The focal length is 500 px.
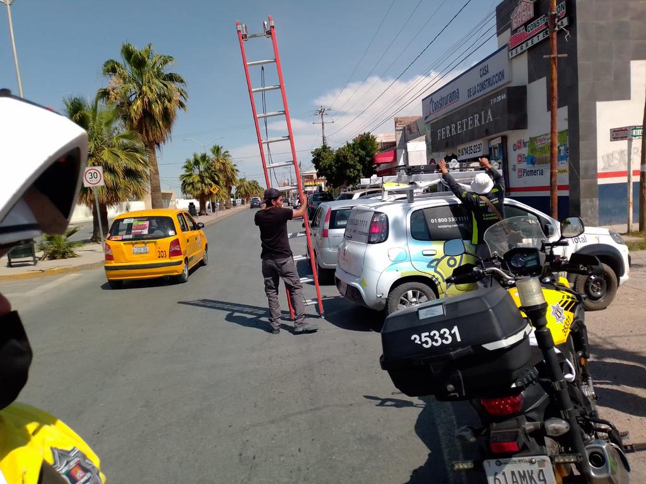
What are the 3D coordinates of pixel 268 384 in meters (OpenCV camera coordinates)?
(-0.55, 1.43, 5.01)

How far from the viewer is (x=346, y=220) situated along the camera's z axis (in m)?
10.5

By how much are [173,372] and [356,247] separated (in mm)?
2902

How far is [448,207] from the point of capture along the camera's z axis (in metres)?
6.77

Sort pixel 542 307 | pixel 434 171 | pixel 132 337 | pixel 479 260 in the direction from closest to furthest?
pixel 542 307 → pixel 479 260 → pixel 132 337 → pixel 434 171

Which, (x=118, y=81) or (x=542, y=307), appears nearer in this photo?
(x=542, y=307)

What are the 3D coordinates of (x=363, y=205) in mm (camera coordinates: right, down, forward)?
(612, -554, 7633)

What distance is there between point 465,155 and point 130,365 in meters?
21.2

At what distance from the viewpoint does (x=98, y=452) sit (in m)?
3.83

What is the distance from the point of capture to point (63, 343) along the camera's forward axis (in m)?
6.90

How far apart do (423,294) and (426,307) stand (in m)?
4.00

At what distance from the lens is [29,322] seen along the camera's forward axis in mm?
8164

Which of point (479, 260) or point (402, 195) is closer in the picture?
point (479, 260)

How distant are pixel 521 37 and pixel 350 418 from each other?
695 inches

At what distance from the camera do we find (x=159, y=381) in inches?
207

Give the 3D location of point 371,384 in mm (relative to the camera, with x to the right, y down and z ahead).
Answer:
(469, 1381, 4852)

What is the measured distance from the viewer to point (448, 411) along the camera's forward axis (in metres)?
4.17

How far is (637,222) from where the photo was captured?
15.9 metres

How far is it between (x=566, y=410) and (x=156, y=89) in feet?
84.4

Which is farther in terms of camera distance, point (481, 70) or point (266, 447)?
point (481, 70)

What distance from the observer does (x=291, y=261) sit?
22.2 feet

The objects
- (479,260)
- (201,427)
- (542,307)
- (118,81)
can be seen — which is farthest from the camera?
(118,81)

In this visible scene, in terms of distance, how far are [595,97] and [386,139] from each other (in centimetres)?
4718
